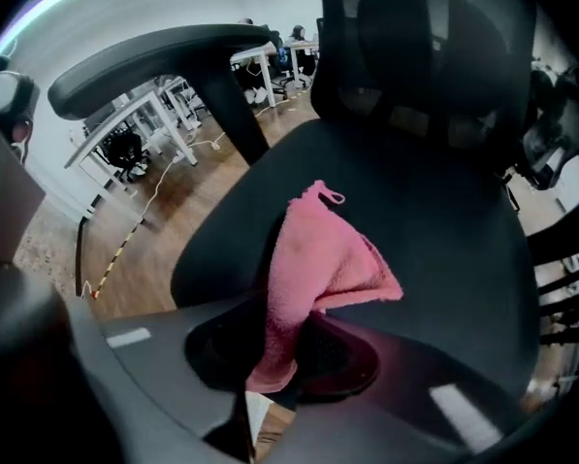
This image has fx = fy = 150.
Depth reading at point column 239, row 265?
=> 126 millimetres.
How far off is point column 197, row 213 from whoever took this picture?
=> 833 millimetres.
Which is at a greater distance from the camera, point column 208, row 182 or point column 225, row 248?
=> Point column 208, row 182.
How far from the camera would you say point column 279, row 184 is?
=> 169 millimetres.
